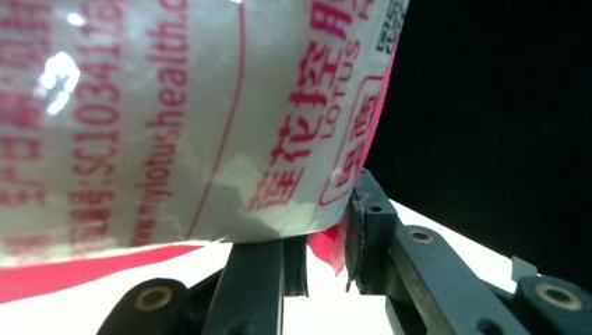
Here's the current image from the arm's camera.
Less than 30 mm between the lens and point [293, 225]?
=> no
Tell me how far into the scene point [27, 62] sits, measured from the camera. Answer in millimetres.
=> 39 mm
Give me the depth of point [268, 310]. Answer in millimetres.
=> 51 mm
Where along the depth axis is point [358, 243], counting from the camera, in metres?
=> 0.08 m
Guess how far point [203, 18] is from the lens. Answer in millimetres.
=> 42 mm
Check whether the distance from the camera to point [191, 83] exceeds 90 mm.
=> no
